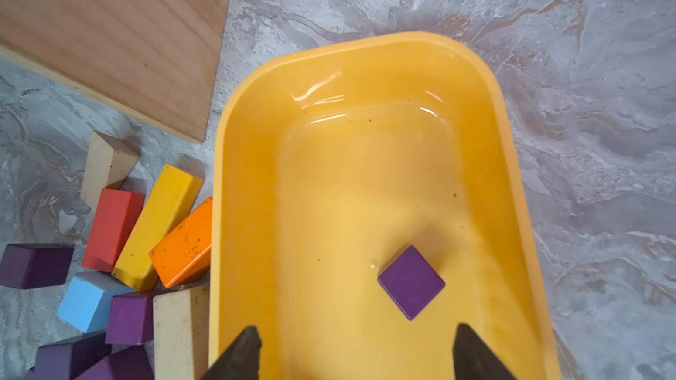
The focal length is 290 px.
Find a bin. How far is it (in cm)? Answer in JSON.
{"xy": [250, 199], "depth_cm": 18.9}
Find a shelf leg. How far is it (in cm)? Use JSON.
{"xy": [91, 9], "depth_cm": 16.1}
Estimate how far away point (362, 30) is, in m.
0.250
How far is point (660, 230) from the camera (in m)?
0.185
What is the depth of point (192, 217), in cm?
21.0
